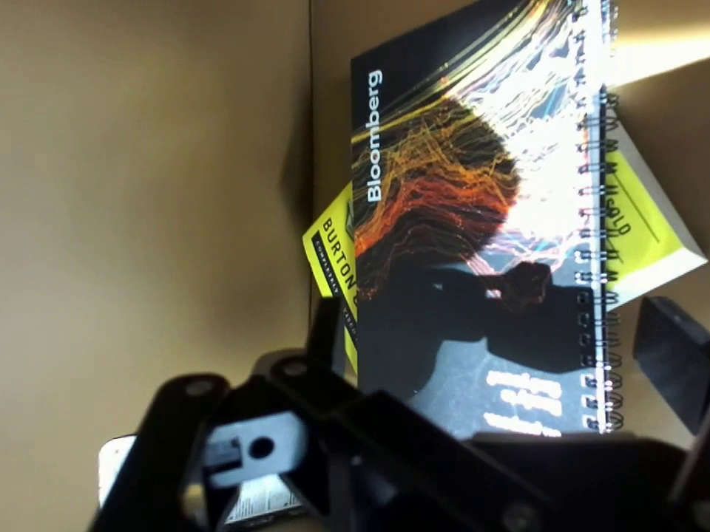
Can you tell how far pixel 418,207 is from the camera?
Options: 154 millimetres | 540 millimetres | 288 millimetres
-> 288 millimetres
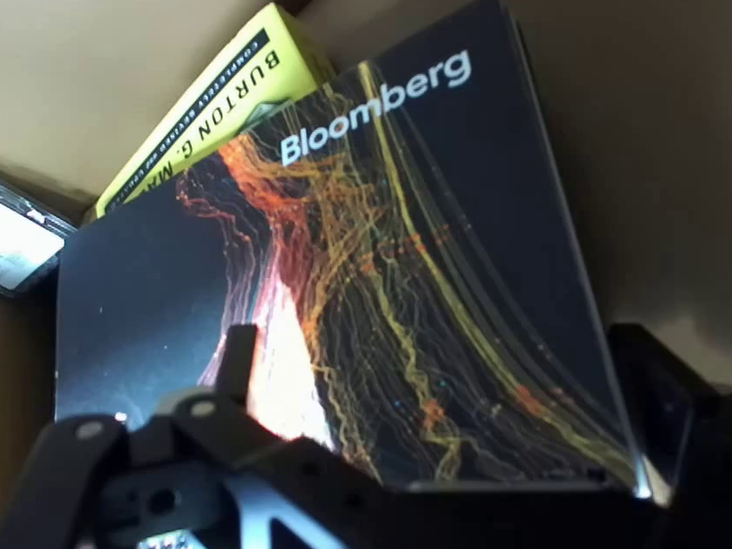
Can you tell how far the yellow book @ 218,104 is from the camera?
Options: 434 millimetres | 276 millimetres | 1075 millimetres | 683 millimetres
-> 276 millimetres
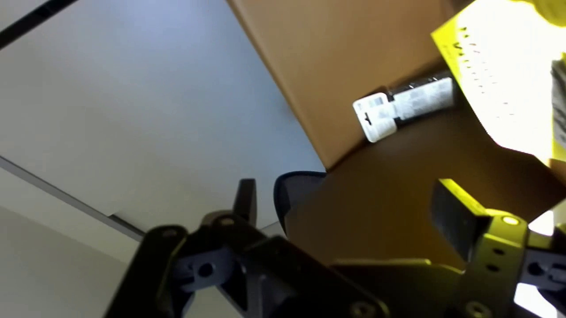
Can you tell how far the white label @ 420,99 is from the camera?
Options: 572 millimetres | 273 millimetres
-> 572 millimetres
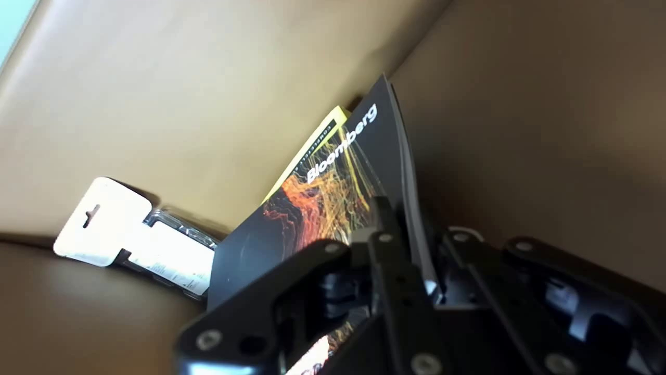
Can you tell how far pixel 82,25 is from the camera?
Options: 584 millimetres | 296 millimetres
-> 296 millimetres
